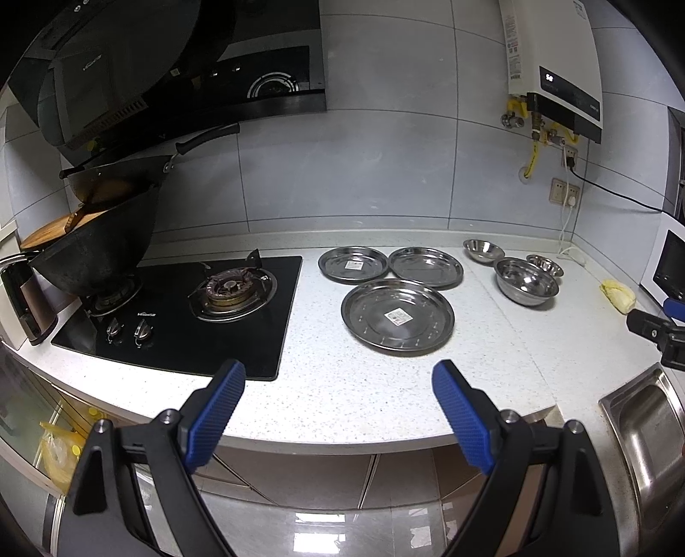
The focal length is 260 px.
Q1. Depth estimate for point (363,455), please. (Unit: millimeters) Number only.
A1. 343

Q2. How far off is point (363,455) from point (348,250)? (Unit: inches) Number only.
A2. 19.7

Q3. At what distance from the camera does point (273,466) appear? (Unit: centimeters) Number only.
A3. 39.4

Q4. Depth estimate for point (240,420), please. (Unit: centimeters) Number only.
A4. 30.4

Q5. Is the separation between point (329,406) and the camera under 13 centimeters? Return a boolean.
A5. false

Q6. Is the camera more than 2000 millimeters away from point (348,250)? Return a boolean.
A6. false

